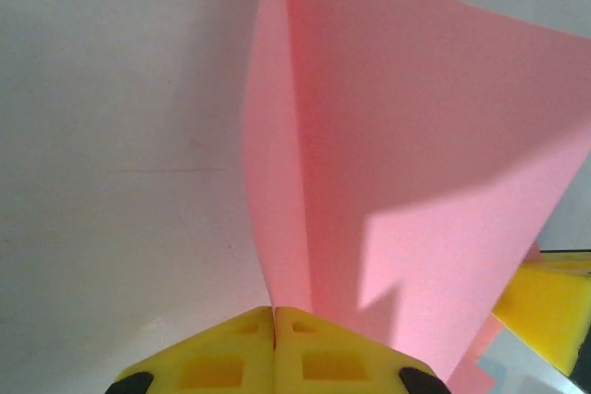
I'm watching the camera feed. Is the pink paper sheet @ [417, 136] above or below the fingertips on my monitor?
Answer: Above.
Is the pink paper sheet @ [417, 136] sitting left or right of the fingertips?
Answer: Right.
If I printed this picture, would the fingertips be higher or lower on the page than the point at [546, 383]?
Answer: Higher.
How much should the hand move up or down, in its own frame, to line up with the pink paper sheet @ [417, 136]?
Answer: 2.7 cm up.
